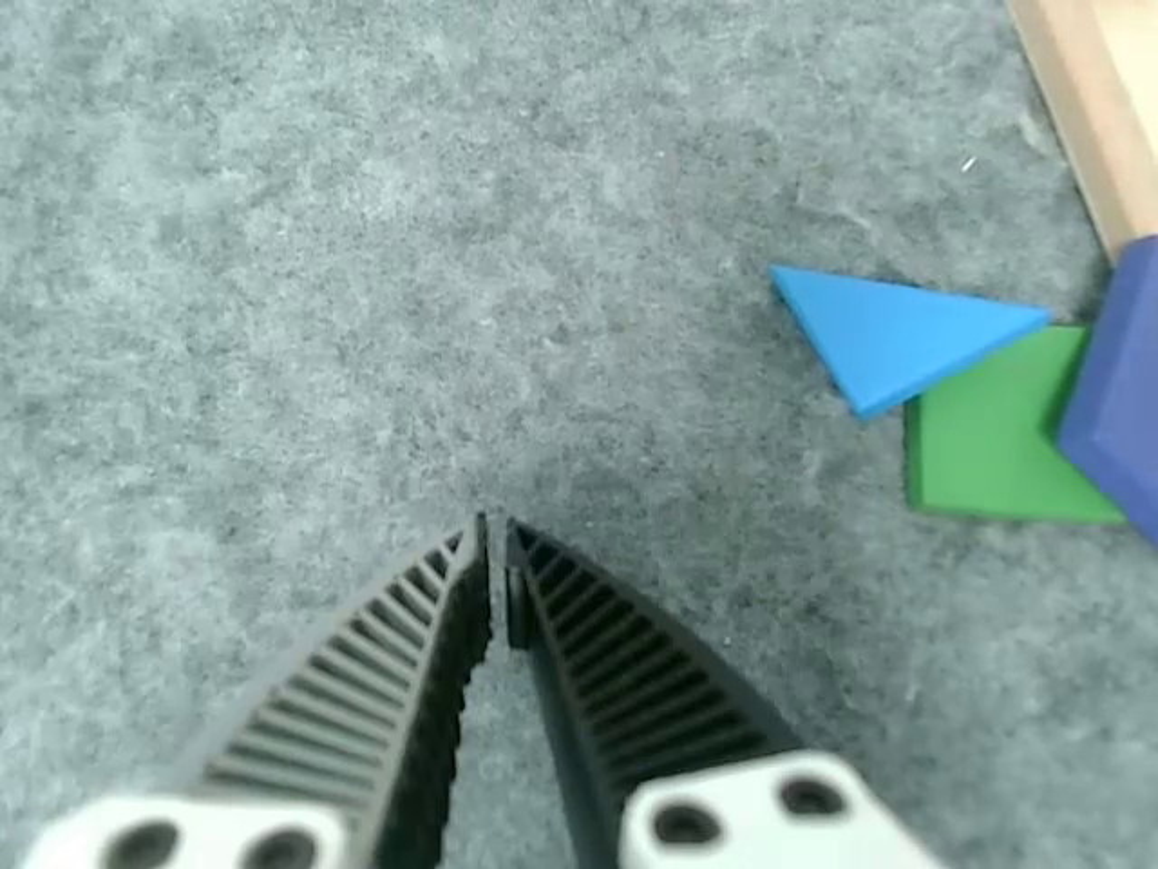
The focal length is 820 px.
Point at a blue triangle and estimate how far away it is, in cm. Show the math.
Position in the image: (894, 335)
Edge pixels: (894, 404), (913, 286)
Size in the image = sqrt((913 - 894)^2 + (404 - 286)^2) = 120 px
Physical size ≈ 2.0 cm
Distance from the camera = focal length * physical size / size in the image = 820 * 2.0 / 120 = 13.7 cm
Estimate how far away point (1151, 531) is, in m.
0.13
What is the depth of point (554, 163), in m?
0.16
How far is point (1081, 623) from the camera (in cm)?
13.9
